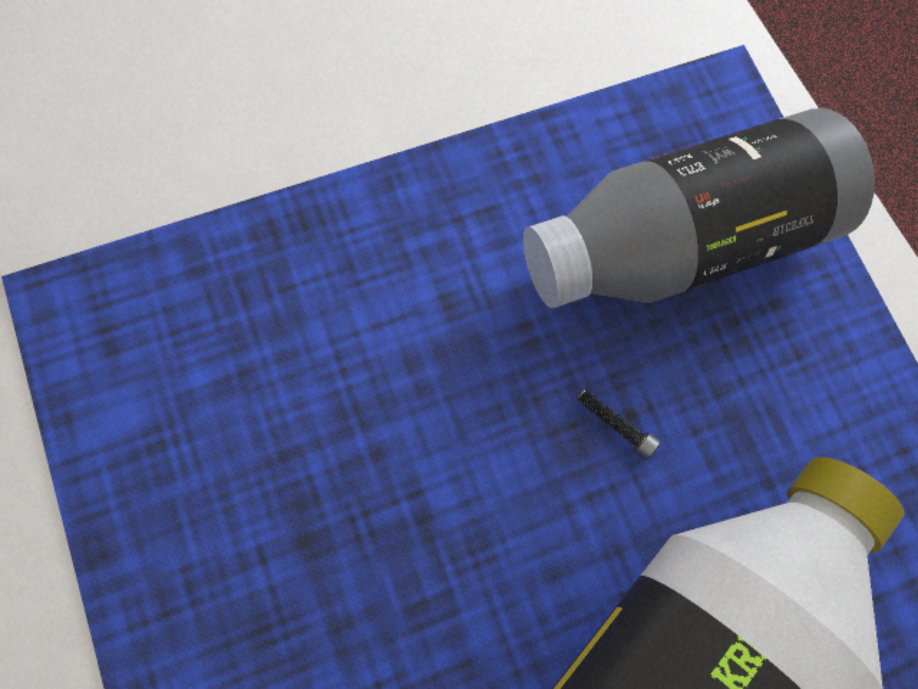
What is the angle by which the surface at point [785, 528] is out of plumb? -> Approximately 34°.
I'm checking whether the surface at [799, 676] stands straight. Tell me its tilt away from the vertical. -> Approximately 89°.
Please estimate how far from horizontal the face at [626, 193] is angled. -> Approximately 37°.
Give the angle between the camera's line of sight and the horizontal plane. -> Approximately 75°.
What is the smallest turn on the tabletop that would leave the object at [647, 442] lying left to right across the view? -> Approximately 39°.
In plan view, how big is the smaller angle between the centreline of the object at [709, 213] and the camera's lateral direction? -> Approximately 20°.
